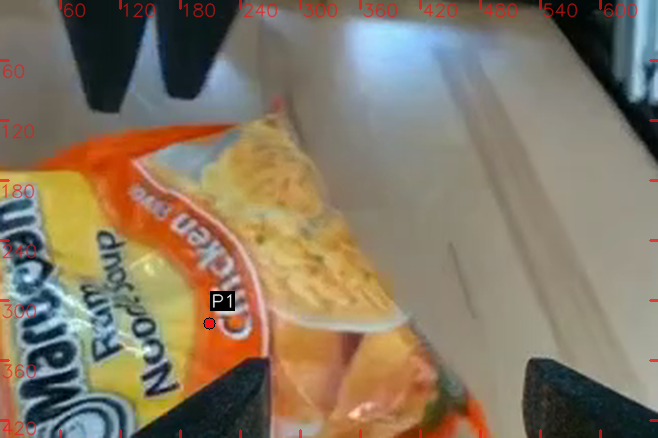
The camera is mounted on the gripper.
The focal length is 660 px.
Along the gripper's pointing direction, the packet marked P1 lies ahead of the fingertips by 6 centimetres.
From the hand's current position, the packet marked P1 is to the left.
